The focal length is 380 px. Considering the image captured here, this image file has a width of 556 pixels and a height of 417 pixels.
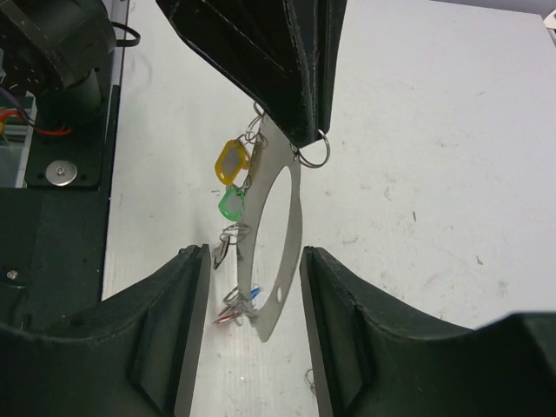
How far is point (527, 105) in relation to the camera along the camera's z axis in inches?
23.23

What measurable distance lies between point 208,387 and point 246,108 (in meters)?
0.31

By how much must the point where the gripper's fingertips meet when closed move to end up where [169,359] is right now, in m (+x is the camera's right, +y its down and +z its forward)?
(-0.016, 0.017, -0.064)

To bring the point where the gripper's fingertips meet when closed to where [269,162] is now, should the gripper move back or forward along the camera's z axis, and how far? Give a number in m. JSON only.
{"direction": "forward", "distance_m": 0.056}

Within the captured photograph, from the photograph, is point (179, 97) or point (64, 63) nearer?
point (64, 63)

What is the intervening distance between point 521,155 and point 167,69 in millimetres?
498

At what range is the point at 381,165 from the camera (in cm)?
47.7

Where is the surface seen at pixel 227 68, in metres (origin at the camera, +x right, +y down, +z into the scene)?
(-0.021, -0.059, 0.157)

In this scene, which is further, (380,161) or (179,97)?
(380,161)

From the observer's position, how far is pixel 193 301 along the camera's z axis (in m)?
0.11

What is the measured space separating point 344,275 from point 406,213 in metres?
0.37

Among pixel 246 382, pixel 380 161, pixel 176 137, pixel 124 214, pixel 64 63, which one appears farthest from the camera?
pixel 380 161

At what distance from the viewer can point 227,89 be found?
468 millimetres

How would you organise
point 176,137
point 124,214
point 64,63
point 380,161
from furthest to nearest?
point 380,161
point 176,137
point 124,214
point 64,63

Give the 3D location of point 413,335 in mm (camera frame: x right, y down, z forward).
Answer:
(22, 20, 61)

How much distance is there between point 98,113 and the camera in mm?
401

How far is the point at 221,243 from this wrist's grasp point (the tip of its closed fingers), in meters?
0.24

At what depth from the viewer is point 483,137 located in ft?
1.77

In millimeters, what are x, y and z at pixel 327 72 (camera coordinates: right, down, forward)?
(20, -55, 152)

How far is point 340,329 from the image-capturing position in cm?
8.4

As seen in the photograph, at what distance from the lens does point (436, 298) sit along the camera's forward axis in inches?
16.65

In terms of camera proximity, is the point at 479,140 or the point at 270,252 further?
the point at 479,140

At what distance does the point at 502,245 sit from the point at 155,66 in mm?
481

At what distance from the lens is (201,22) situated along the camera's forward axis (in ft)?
0.48

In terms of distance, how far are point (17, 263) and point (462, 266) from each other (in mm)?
468

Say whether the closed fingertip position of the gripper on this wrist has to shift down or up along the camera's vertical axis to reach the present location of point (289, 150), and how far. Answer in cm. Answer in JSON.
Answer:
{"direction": "up", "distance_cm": 4.6}

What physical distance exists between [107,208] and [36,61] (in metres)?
0.15
